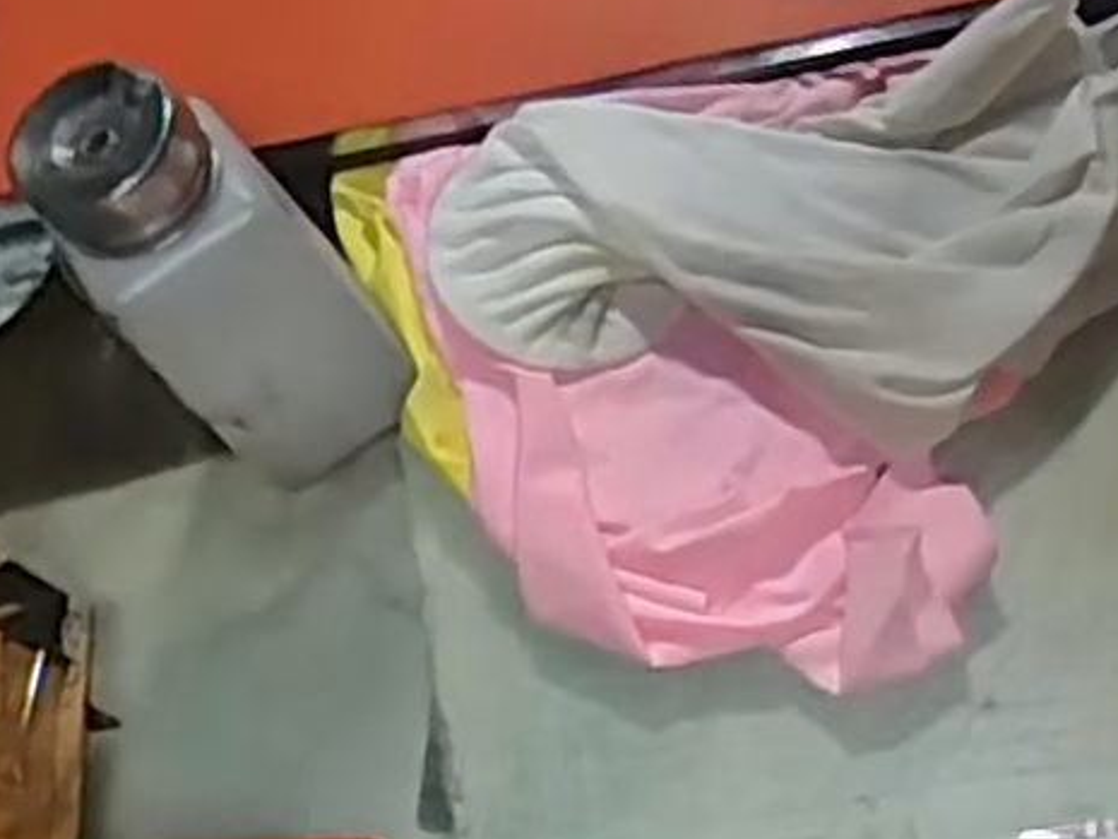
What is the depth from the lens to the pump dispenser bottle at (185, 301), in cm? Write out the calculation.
Edge pixels: (45, 87), (362, 452)
True size across the view ~ 12.3 cm
Size in pixels = sqrt((362 - 45)**2 + (452 - 87)**2) = 483 px
Focal length ~ 1540 px
Distance from the camera = focal length * true size / size in pixels = 1540 * 12.3 / 483 = 39.2 cm
